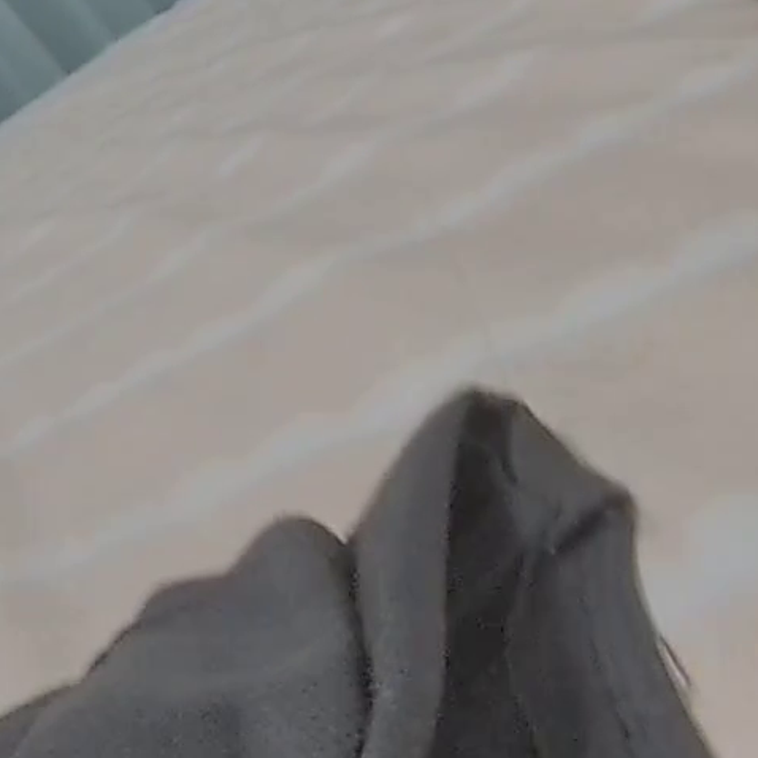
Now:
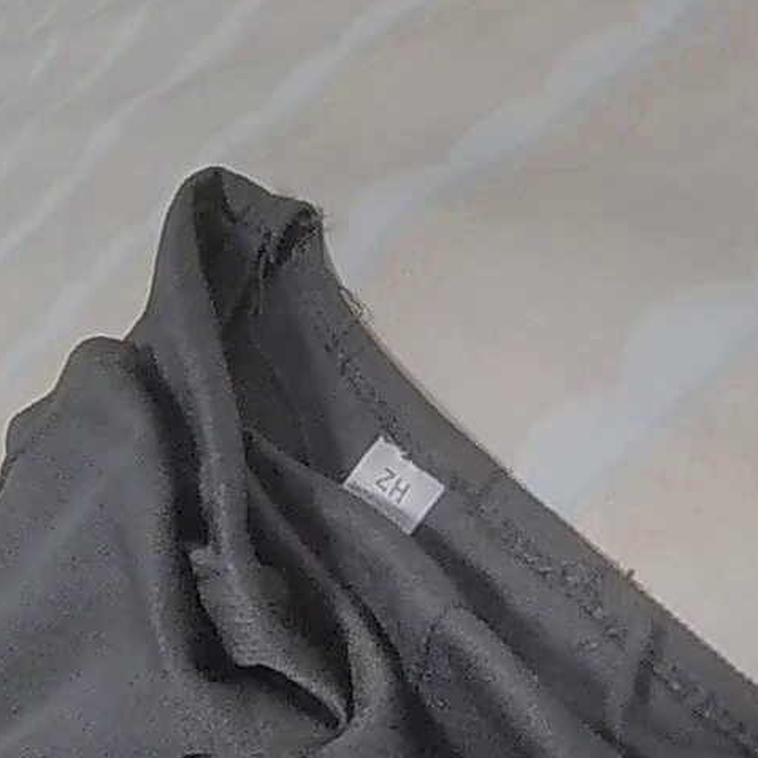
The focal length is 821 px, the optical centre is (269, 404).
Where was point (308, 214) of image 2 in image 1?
[621, 505]
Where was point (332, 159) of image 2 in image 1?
[657, 428]
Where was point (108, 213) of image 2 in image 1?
[294, 385]
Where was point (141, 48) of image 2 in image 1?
[368, 181]
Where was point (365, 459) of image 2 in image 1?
out of view
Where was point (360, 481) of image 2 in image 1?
out of view
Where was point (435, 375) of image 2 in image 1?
out of view
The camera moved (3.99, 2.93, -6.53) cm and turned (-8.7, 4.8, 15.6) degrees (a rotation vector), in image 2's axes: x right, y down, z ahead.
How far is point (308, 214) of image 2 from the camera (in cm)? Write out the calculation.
Match in image 1: (621, 505)
Lens distortion: too large to triangulate
Depth ≈ 20.5 cm
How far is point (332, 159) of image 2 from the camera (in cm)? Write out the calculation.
Match in image 1: (657, 428)
Lens distortion: too large to triangulate
Depth ≈ 21.8 cm
